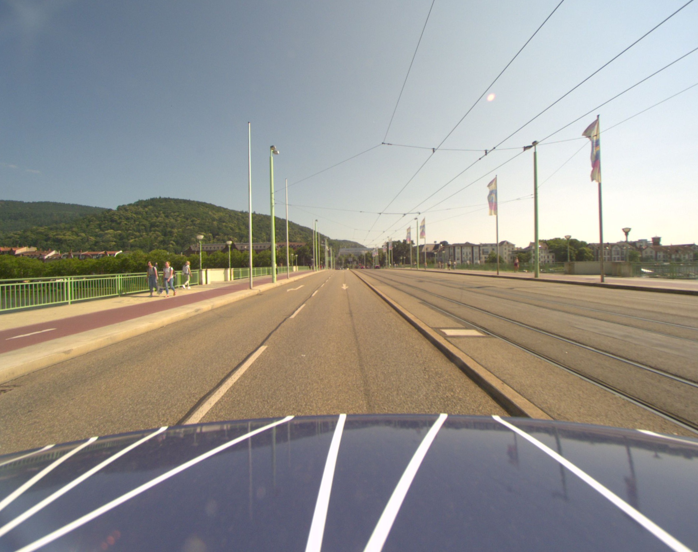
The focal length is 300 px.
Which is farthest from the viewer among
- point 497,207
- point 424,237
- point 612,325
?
point 424,237

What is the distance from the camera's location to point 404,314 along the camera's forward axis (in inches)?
354

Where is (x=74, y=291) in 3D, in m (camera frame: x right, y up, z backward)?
(-10.37, -0.57, -11.06)

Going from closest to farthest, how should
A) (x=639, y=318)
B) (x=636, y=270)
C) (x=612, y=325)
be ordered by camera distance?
(x=612, y=325) < (x=639, y=318) < (x=636, y=270)

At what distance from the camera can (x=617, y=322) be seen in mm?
7476

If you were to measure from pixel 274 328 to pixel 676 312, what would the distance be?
1185cm

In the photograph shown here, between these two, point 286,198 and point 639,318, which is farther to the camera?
point 286,198

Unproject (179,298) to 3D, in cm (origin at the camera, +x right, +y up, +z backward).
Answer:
(-795, -104, -1384)

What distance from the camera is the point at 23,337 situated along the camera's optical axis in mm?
6559

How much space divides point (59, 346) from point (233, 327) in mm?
3489

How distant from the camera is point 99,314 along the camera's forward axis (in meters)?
9.58

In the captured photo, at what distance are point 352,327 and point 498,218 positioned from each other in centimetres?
2734

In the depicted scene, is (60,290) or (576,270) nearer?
(60,290)

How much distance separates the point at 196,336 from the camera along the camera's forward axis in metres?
7.34

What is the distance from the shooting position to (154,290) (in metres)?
13.6

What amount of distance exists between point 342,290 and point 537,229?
1701 centimetres

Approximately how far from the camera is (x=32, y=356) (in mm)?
5269

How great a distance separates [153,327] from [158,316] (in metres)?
1.76

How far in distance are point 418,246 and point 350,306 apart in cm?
5326

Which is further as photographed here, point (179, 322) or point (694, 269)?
point (694, 269)

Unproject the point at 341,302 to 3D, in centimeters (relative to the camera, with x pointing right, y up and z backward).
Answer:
(-36, -110, -1279)

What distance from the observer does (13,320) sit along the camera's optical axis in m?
8.62

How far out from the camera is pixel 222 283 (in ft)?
78.3
